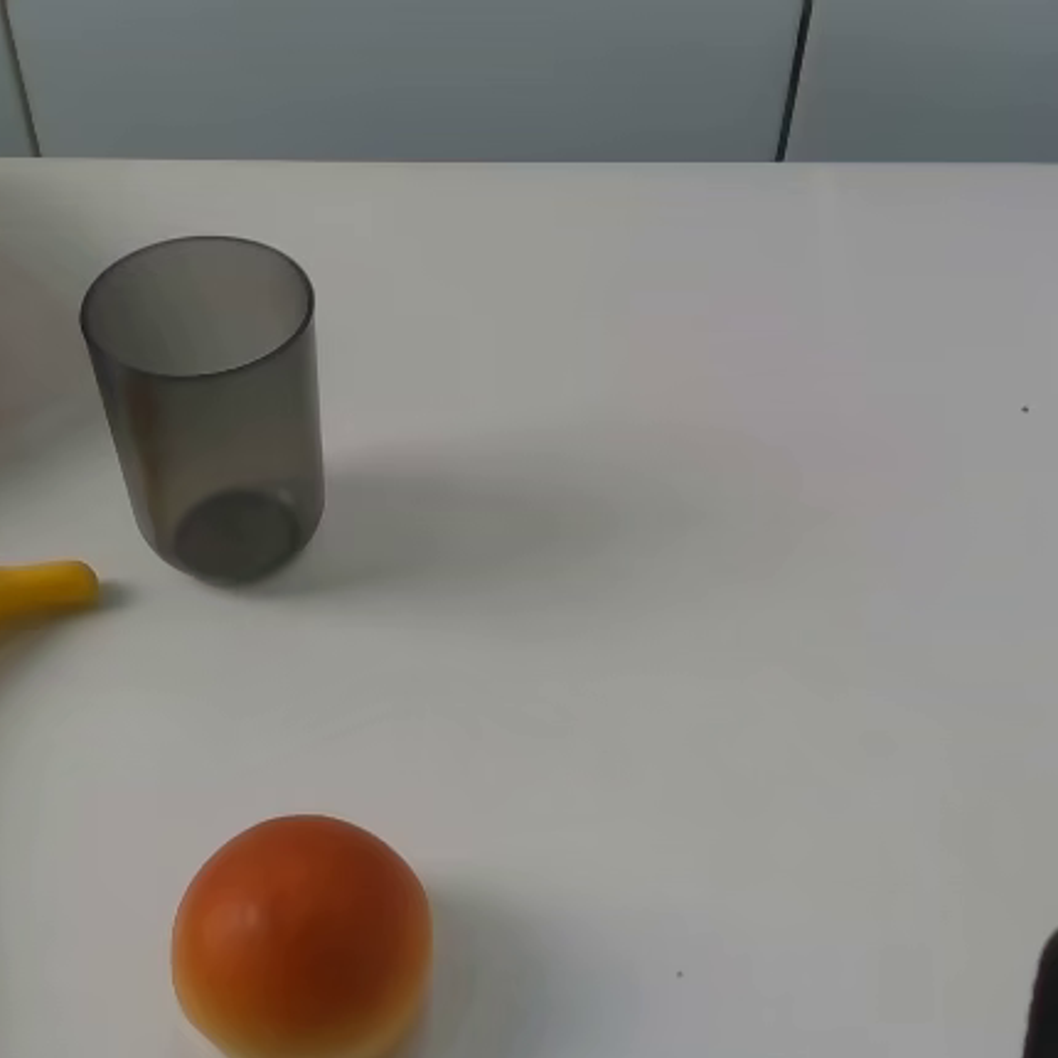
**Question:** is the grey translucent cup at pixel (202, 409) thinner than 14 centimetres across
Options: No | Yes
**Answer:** Yes

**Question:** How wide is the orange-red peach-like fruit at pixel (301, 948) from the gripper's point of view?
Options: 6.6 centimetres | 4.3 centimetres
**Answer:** 6.6 centimetres

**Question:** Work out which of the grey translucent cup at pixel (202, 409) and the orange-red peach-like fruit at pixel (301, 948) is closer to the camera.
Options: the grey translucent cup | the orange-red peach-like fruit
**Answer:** the orange-red peach-like fruit

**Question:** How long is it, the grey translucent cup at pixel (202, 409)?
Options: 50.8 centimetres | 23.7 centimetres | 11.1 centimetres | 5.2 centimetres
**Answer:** 11.1 centimetres

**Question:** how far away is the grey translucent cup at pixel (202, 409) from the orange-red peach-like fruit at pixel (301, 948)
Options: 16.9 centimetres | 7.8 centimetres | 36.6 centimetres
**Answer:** 16.9 centimetres

